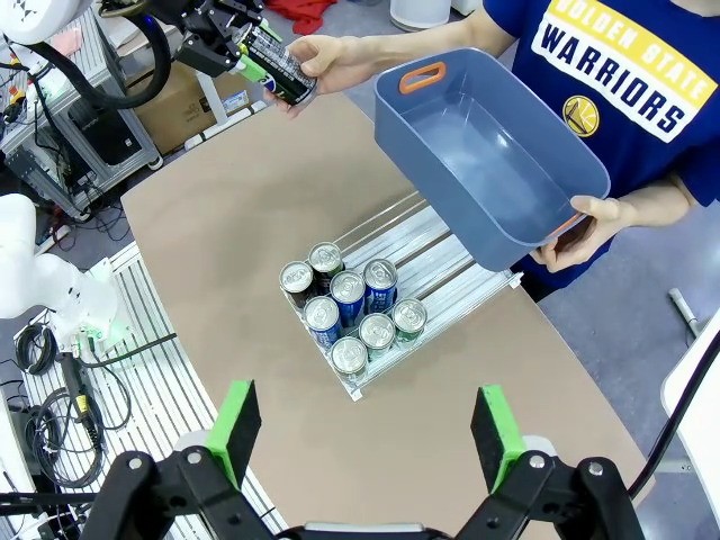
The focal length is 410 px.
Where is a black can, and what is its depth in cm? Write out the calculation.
Position in the image: (296, 276)
Opposite edges: (285, 293), (313, 273)
Apparent size = sqrt((313 - 285)^2 + (293 - 273)^2) = 34 px
True size: about 5.2 cm
Depth = focal length * true size / apparent size = 410 * 5.2 / 34 = 62.7 cm
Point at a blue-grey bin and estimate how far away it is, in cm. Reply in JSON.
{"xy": [496, 162], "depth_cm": 54.2}
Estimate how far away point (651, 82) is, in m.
0.385
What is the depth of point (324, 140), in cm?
87.4
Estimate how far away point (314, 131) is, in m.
0.885
